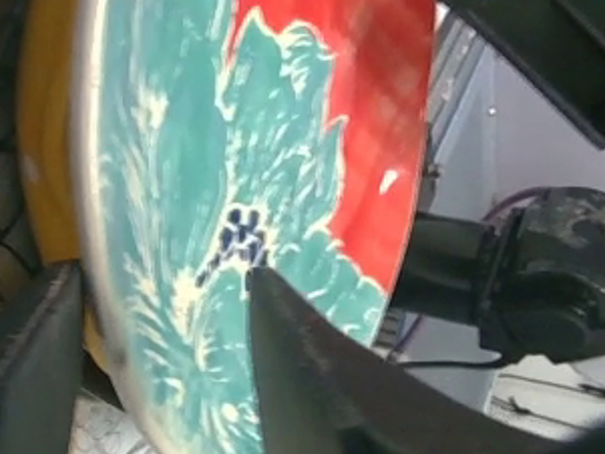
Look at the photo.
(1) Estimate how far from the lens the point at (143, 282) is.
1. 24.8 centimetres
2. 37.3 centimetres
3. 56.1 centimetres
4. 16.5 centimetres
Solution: 4
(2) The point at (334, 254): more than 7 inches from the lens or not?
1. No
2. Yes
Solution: 2
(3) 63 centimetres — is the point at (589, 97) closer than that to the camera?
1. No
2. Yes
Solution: 2
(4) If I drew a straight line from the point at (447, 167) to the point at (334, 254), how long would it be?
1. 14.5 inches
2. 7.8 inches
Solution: 1
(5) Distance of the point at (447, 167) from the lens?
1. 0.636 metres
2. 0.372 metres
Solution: 1
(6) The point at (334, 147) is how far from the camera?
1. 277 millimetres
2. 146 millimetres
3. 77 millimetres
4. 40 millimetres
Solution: 1
